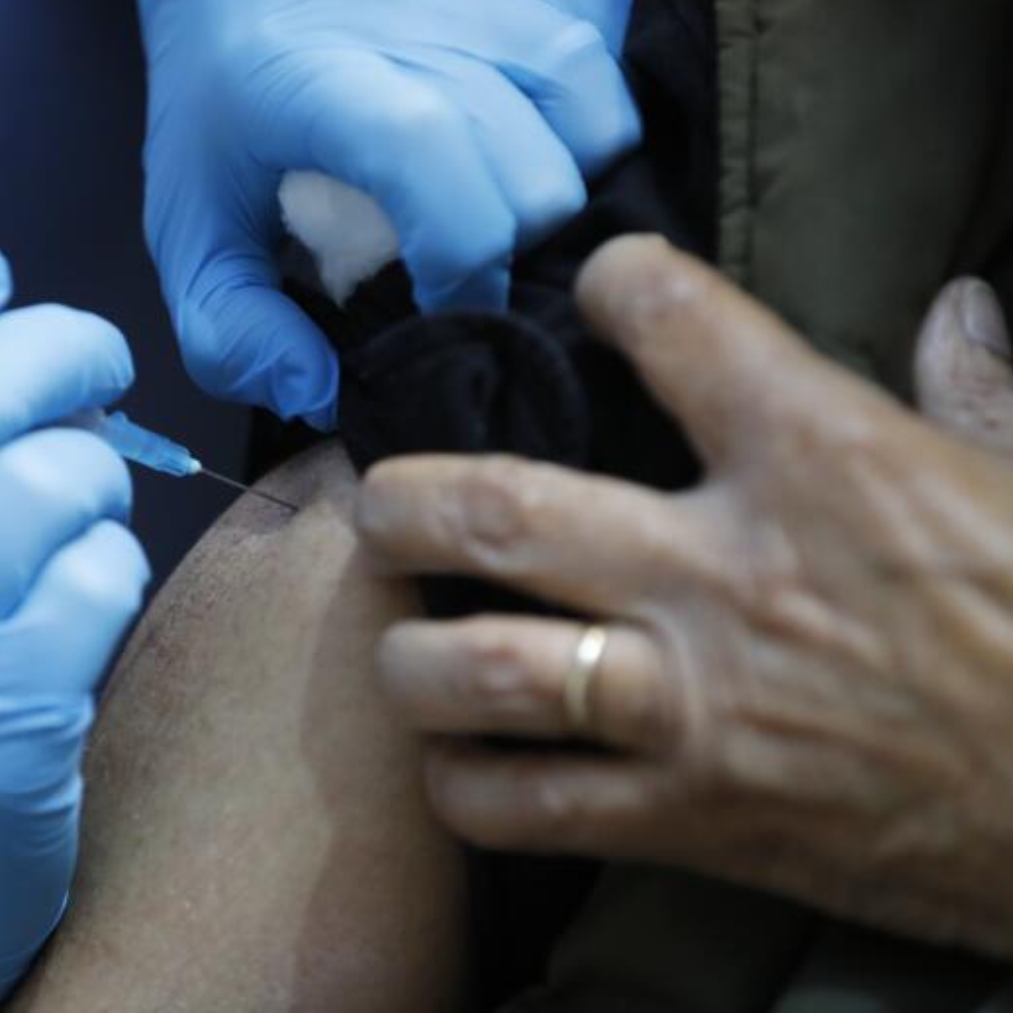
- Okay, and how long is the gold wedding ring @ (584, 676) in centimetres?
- Roughly 1.8 cm.
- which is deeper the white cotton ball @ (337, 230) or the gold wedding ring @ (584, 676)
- The white cotton ball.
